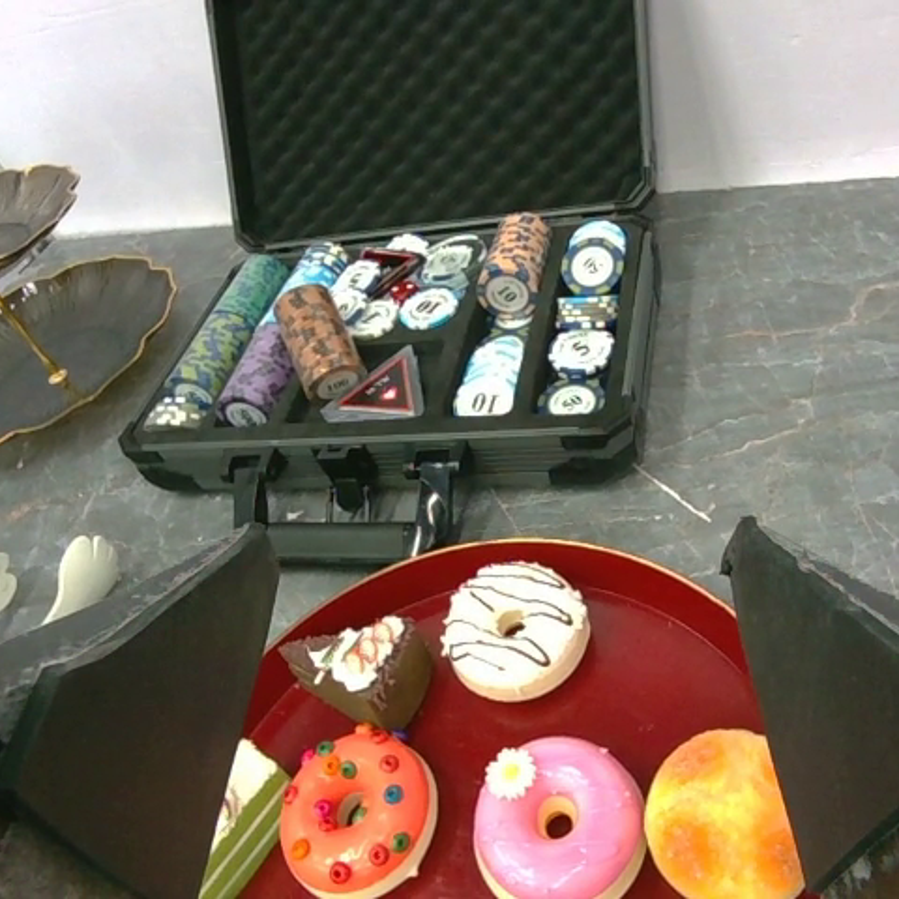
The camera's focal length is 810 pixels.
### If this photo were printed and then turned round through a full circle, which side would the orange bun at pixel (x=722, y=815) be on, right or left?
right

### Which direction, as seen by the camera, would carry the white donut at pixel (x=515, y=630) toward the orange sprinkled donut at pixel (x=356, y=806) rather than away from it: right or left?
left

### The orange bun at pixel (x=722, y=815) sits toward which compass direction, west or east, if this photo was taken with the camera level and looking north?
east

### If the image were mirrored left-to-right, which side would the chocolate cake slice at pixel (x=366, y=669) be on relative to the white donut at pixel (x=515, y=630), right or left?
right

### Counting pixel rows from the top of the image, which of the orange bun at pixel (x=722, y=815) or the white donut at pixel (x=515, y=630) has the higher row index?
the orange bun

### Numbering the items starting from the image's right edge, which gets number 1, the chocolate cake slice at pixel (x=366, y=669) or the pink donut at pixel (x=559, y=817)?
the pink donut

